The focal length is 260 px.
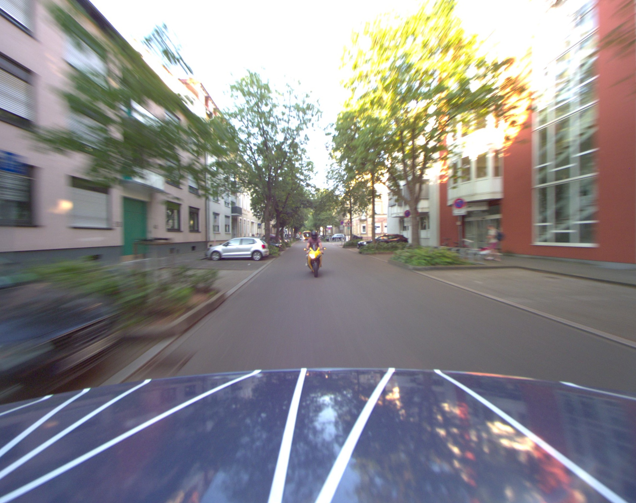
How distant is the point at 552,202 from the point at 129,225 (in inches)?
805

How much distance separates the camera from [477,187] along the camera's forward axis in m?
16.0

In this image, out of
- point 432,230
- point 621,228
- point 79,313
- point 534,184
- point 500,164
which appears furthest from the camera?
point 432,230

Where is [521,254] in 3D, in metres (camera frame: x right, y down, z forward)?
(10.60, 0.10, 14.36)

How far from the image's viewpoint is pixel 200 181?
21.4 feet

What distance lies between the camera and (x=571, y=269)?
35.8 ft

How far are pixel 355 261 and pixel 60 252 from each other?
14.0 meters

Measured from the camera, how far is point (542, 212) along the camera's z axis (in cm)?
1537

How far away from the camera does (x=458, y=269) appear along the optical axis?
11.4 metres

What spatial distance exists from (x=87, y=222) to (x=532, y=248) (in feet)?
66.9

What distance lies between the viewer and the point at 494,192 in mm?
15355

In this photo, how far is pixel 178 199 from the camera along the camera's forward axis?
17.0 m

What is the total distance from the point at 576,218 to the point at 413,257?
6.72 meters

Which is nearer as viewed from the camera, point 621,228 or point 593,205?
point 621,228

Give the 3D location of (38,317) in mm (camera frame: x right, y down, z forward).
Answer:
(-2960, 697, 2610)

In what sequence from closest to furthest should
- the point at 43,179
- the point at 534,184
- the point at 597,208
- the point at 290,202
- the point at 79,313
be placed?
the point at 79,313, the point at 43,179, the point at 597,208, the point at 534,184, the point at 290,202

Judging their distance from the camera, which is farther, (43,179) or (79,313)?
(43,179)

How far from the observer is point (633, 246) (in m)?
9.66

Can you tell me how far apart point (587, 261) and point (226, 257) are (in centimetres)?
1691

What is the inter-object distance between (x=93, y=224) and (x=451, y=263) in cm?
1514

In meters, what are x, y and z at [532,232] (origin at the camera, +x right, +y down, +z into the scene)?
(10.64, -0.98, 13.61)

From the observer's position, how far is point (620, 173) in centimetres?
986
